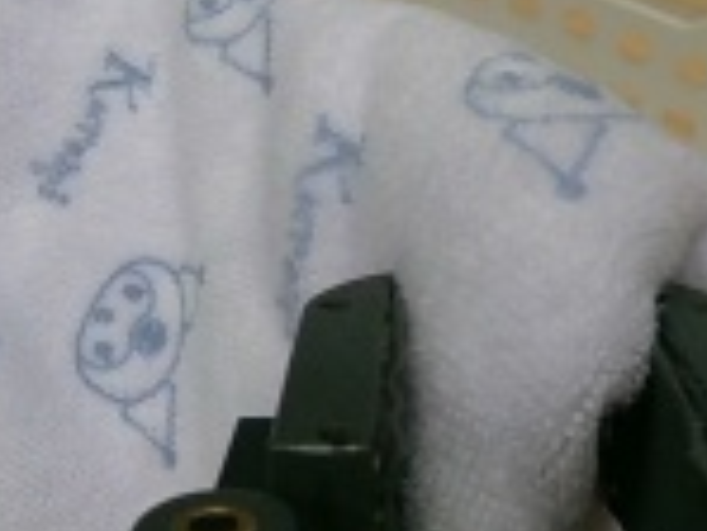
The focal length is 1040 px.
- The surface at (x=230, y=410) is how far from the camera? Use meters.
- about 0.115 m
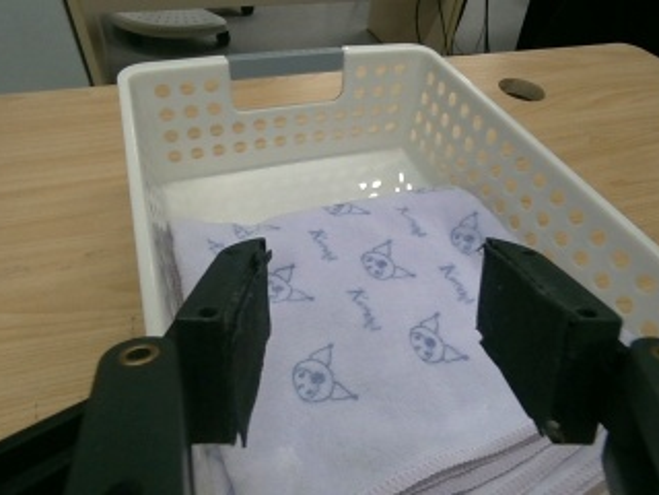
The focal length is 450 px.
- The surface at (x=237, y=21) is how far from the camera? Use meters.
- about 1.905 m
